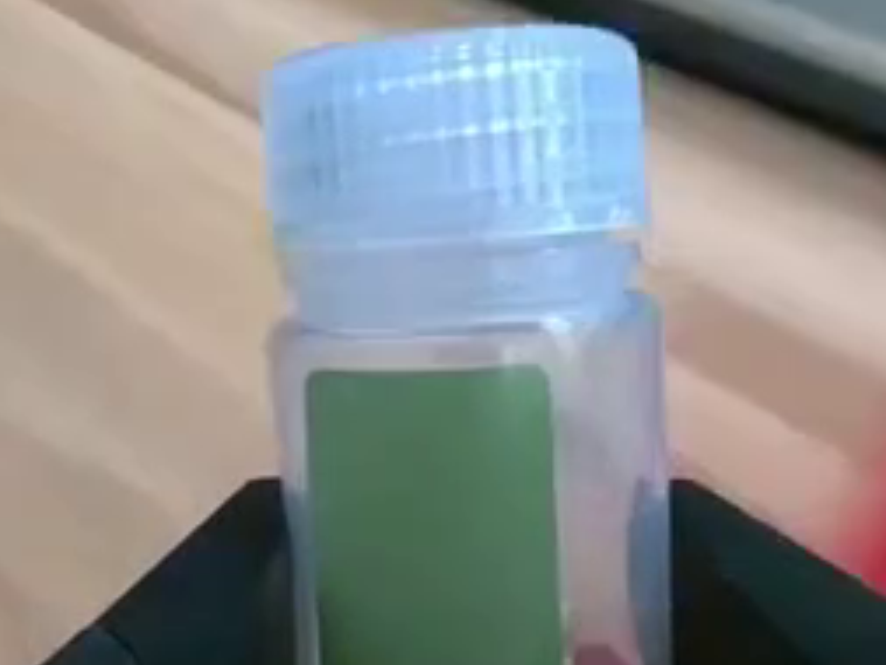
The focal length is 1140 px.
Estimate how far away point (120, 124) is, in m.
0.472
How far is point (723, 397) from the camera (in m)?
0.338
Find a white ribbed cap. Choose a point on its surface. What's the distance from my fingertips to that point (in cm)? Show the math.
Where the fingertips would meet: pixel (491, 528), depth ≈ 10.9 cm
White ribbed cap: pixel (446, 131), depth ≈ 8.6 cm
Ahead = object depth - fingertip depth = 8.6 - 10.9 = -2.3 cm
Right of the fingertips ≈ -0.6 cm
Down from the fingertips ≈ -3.4 cm
Total distance = sqrt(ahead^2 + right^2 + down^2) = sqrt((-2.3)^2 + (-0.6)^2 + (-3.4)^2) = 4.1 cm
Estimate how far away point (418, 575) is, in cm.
8.7
